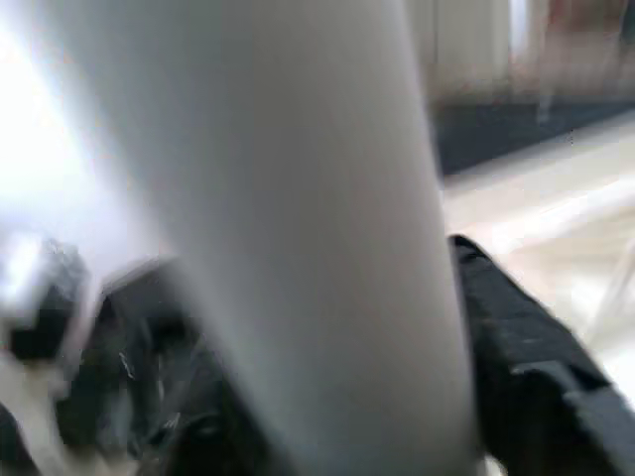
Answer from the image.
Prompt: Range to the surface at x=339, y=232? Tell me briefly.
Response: About 5.3 cm.

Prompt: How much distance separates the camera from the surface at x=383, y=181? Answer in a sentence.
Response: I'd estimate 5.2 cm.

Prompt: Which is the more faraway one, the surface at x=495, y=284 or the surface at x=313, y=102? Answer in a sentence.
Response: The surface at x=495, y=284 is further.

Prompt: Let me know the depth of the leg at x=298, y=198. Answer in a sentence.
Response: It's roughly 5.0 cm from the lens.

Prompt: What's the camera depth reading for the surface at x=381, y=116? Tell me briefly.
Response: About 5.1 cm.

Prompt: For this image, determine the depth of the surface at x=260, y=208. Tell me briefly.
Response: Estimated at 5.0 cm.

